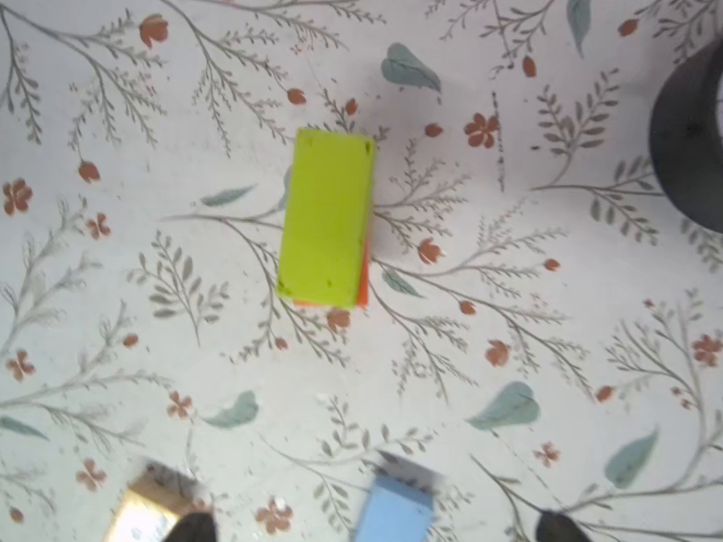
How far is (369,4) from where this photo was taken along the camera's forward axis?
243 mm

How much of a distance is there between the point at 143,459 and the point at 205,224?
0.370 ft

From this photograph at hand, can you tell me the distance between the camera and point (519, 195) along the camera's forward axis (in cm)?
23.4

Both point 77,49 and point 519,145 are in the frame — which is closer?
point 519,145

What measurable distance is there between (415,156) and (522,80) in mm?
63

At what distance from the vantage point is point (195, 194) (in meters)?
0.248

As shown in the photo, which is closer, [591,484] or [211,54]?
[591,484]

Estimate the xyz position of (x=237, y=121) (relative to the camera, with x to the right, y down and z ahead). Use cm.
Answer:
(-6.2, -7.0, 24.7)

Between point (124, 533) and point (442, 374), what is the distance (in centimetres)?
16.2

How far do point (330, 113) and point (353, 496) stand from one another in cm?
17.5

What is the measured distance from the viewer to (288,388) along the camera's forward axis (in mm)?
242

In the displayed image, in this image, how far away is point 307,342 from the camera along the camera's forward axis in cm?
24.2

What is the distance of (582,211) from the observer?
0.760ft

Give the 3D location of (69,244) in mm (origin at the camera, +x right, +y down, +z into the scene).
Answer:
(-147, -13, 253)

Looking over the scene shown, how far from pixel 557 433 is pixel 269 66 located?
0.218 meters

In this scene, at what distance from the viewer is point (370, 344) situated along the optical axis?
0.239 meters

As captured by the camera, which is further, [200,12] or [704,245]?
[200,12]

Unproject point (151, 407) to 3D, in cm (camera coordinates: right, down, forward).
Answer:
(-10.3, 6.3, 24.7)

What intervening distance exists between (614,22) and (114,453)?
0.314m

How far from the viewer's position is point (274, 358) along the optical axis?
0.796 feet

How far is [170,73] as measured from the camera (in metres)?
0.251
